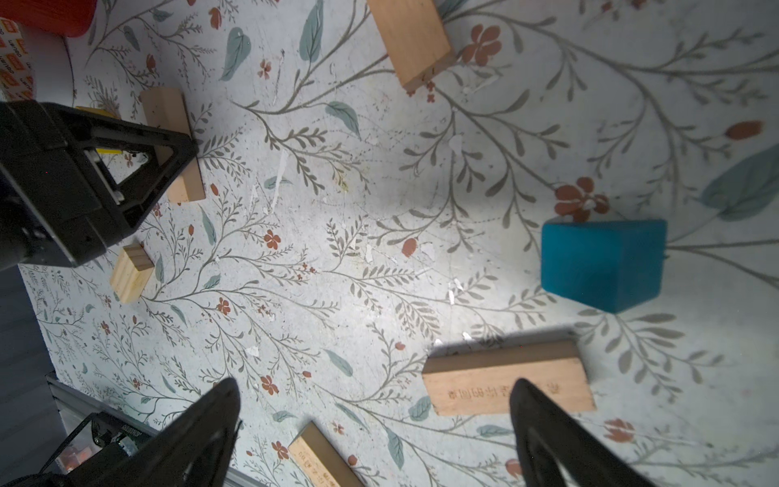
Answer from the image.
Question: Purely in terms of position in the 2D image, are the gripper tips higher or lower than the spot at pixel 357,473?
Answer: Higher

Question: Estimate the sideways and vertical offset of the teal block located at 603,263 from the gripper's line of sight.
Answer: Right: 8.7 centimeters / up: 3.3 centimeters

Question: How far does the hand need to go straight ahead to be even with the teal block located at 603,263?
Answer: Approx. 2.5 centimeters

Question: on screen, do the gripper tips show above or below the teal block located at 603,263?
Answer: Below

